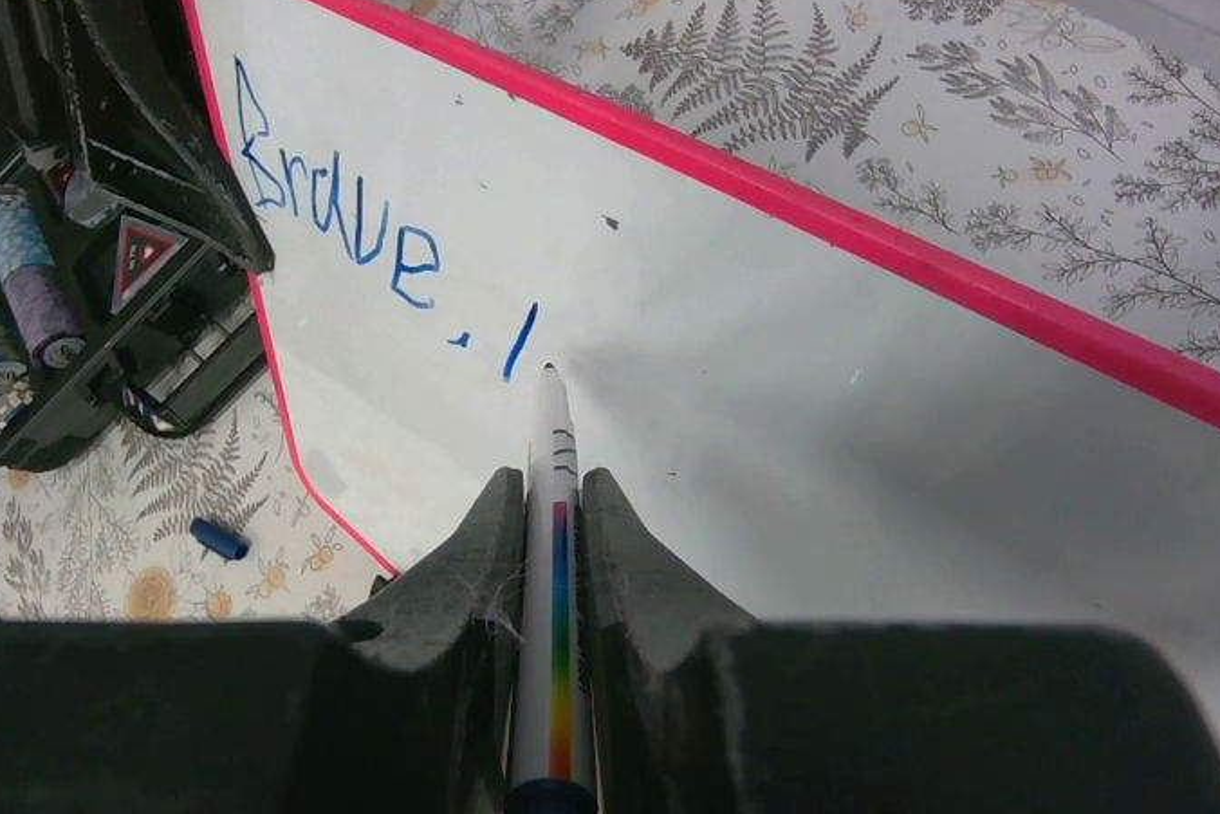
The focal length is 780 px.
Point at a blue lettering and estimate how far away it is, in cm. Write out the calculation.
Position in the image: (244, 87)
Opposite edges: (234, 56), (270, 204)
Span in pixels = sqrt((270 - 234)**2 + (204 - 56)**2) = 152 px
Real span ~ 5.3 cm
Depth = focal length * real span / span in pixels = 780 * 5.3 / 152 = 27.2 cm
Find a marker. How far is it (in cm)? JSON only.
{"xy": [558, 704], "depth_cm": 8.5}
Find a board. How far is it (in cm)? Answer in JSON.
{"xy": [908, 448], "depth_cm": 15.3}
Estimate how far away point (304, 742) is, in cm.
3.3
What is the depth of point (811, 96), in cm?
40.8
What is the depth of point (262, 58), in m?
0.247
